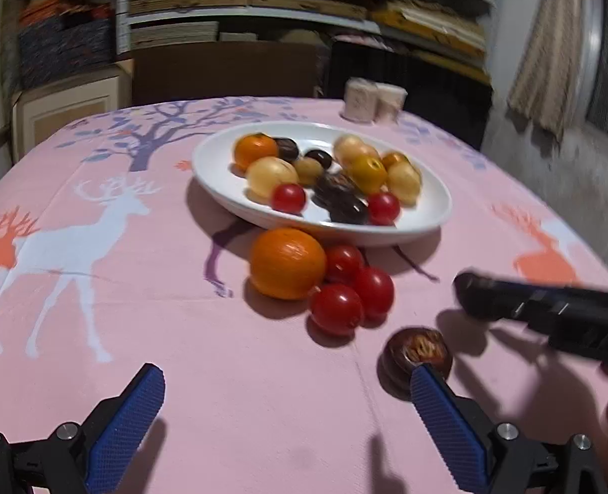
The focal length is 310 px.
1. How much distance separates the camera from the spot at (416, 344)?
Close to 15.2 cm.
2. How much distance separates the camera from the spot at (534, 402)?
Close to 14.5 cm.
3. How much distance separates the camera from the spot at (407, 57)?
Close to 121.6 cm.
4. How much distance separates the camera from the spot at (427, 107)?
Close to 138.7 cm.
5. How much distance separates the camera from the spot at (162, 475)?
Close to 9.6 cm.
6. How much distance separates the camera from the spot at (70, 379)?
Close to 11.8 cm.
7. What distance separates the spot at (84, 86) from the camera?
About 96.3 cm.
